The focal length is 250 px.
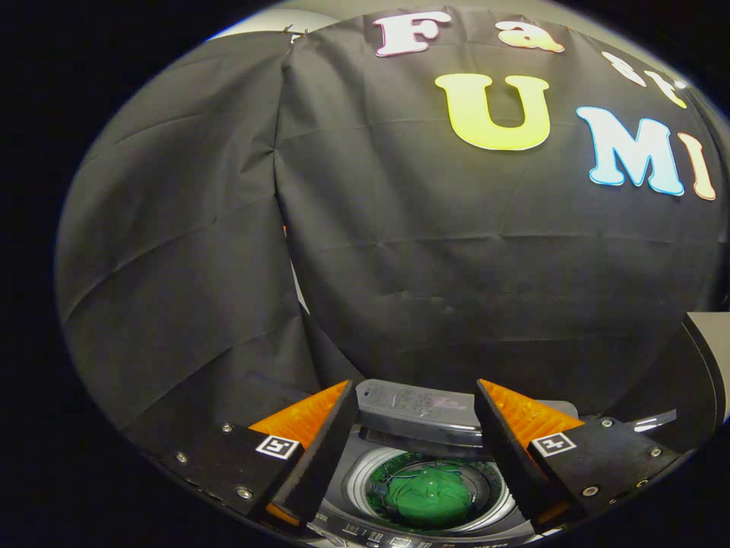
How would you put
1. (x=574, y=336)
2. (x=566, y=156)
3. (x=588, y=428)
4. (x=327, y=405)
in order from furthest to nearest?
(x=574, y=336), (x=566, y=156), (x=327, y=405), (x=588, y=428)

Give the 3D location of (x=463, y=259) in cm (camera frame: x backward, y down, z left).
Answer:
(-64.3, -4.9, -26.7)

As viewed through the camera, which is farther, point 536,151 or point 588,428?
point 536,151

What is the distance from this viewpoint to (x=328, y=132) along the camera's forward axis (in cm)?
57.7

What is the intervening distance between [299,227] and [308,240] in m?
0.045

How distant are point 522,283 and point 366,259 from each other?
0.455 meters

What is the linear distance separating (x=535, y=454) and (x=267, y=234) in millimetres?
673

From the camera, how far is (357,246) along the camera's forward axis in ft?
2.224

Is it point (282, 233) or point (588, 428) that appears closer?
point (588, 428)

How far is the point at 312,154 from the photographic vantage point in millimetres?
598

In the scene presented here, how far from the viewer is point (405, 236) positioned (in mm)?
659

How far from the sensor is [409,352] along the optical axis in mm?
761

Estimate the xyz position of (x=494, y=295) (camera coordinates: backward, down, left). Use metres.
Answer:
(-0.647, 0.071, -0.371)

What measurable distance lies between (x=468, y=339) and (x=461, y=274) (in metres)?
0.247

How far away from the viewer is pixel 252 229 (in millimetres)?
586

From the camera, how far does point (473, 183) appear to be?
1.883ft

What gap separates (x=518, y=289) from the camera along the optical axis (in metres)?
0.618

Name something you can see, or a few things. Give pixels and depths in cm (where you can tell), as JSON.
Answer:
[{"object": "washing machine", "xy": [414, 525]}, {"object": "grey lid", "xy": [421, 411]}, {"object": "black cloth wall", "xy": [459, 266], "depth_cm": 65.3}]
